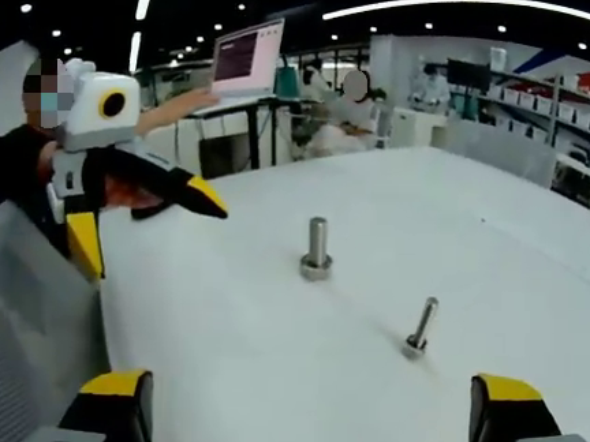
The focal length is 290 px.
the point at column 460, row 438-to-point at column 264, row 135 depth gap - 2062mm.
the point at column 161, row 441-to-point at column 459, row 375 depth gap - 45mm.
the point at column 342, row 322-to-point at column 514, row 68 depth gap - 3072mm.
depth reading for the point at column 171, row 310 - 267mm.
d(the point at column 460, row 438, the point at column 342, row 322) - 151mm.
